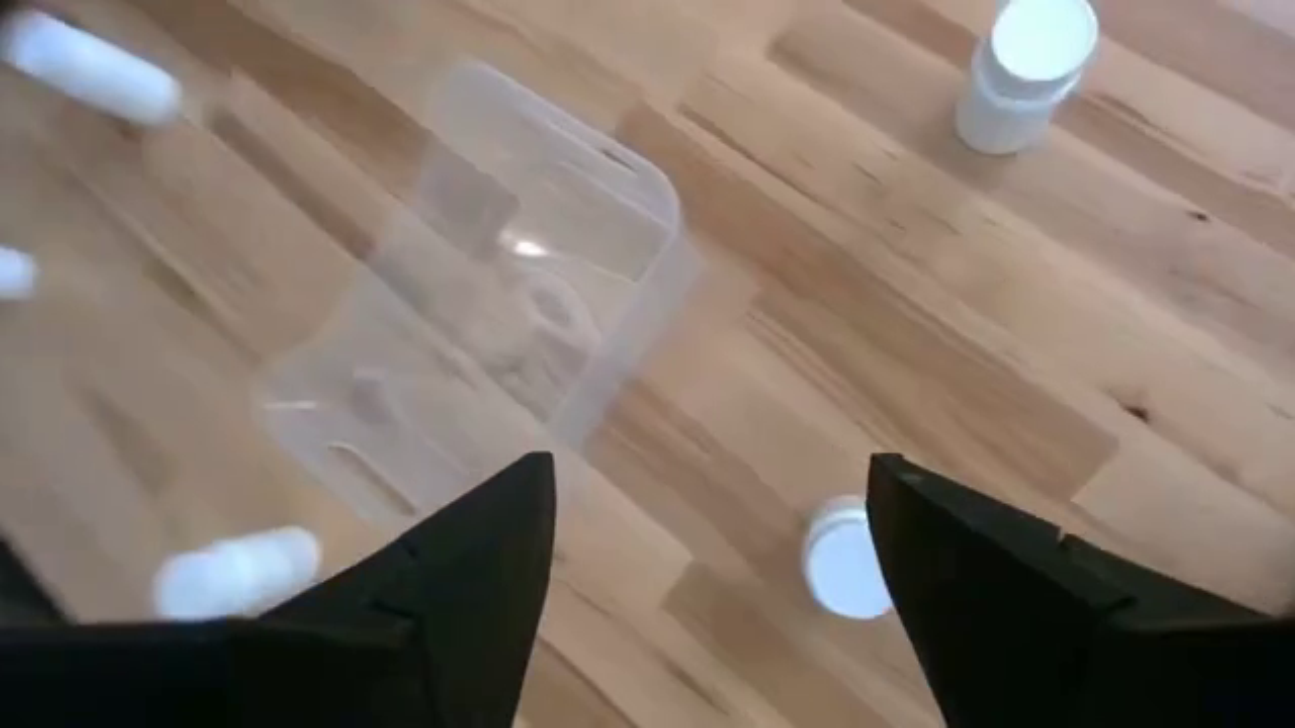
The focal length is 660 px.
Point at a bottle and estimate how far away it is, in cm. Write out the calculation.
Location: (1032, 57)
Edge pixels: (978, 49), (1069, 94)
Apparent size = sqrt((1069 - 978)^2 + (94 - 49)^2) = 102 px
Physical size ≈ 3.8 cm
Depth = focal length * physical size / apparent size = 660 * 3.8 / 102 = 24.6 cm
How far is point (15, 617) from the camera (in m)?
0.448
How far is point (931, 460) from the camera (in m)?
0.301
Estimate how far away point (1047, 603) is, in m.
0.064
